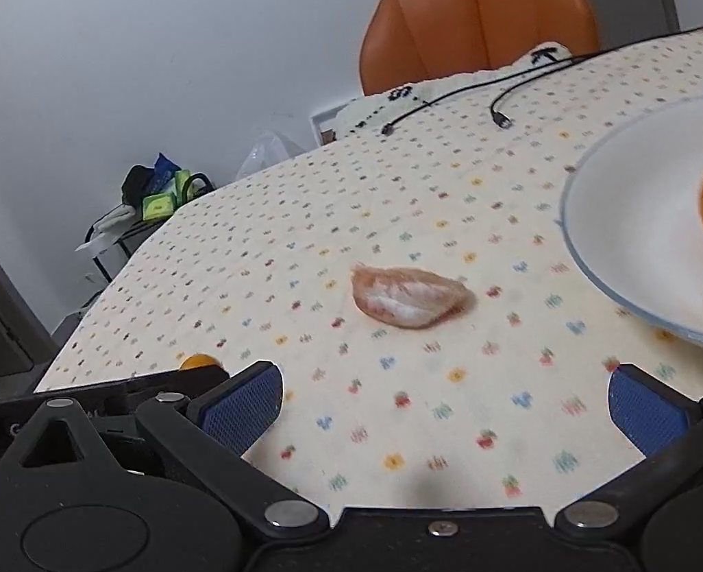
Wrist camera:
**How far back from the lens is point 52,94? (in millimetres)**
1875 mm.

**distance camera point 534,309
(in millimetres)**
224 mm.

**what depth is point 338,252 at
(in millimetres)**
353 mm.

